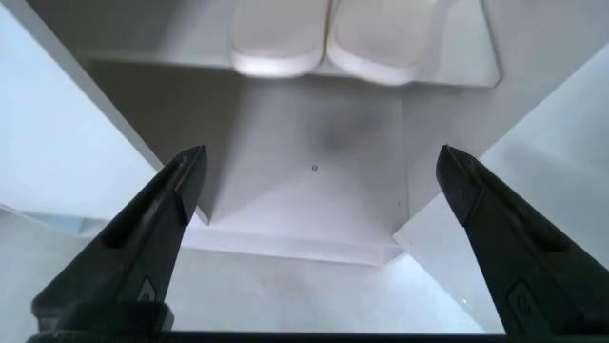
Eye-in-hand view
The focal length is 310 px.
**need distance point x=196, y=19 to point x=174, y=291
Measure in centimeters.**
~40 cm

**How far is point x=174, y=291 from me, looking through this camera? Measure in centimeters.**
~48 cm

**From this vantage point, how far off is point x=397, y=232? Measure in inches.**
~16 in

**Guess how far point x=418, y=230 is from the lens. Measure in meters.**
~0.35 m

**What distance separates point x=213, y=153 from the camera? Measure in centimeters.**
~45 cm

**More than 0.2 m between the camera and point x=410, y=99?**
yes

